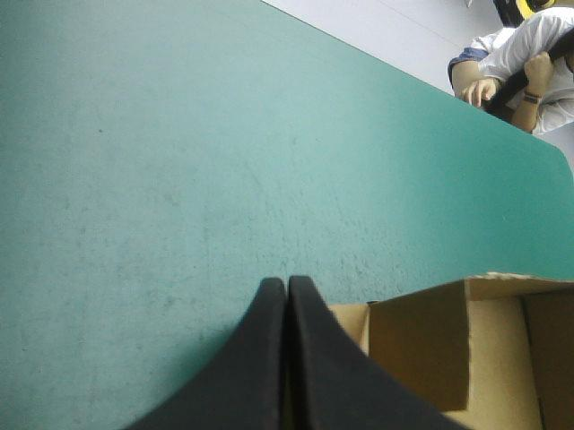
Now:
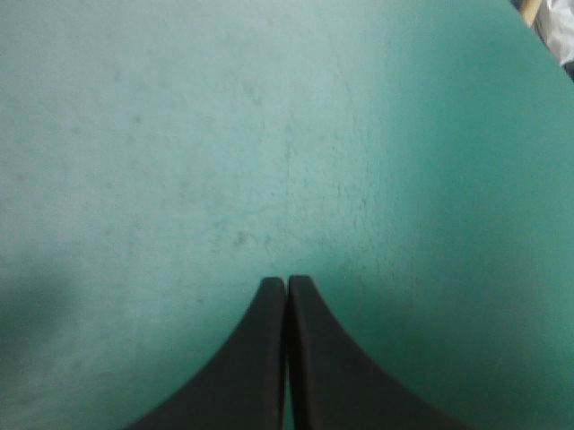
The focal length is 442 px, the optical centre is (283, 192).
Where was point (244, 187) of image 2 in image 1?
[169, 264]
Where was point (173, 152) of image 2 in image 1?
[110, 247]
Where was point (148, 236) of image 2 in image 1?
[93, 306]
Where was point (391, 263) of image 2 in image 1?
hidden
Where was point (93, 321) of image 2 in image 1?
[55, 365]
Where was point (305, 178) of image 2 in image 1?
[224, 252]
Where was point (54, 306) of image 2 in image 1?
[27, 356]
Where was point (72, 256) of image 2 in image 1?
[38, 322]
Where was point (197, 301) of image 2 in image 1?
[135, 349]
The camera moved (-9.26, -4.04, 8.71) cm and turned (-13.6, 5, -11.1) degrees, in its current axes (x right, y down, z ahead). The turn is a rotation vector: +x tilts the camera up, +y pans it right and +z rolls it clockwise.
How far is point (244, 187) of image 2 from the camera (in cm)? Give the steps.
Match in image 1: (169, 264)
Lens distortion: small
Without the rotation = (169, 264) rotated by (13.6, -5, 11.1) degrees = (126, 132)
Disparity in x = 126 − 244 = -118 px
Pixels from centre = 126 − 283 = -157 px
Depth = (focal length × move right − pixels from centre × move ahead) / disparity = (442 × (-9.26) − (-157) × 8.71) / (-118) = (-4092.92 − (-1367.47)) / (-118) = -2725.45 / (-118) = 23.1 cm
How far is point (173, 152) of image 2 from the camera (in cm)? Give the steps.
Match in image 1: (110, 247)
Lens distortion: small
Without the rotation = (110, 247) rotated by (13.6, -5, 11.1) degrees = (65, 102)
Disparity in x = 65 − 173 = -108 px
Pixels from centre = 65 − 283 = -218 px
Depth = (focal length × move right − pixels from centre × move ahead) / disparity = (442 × (-9.26) − (-218) × 8.71) / (-108) = (-4092.92 − (-1898.78)) / (-108) = -2194.14 / (-108) = 20.3 cm
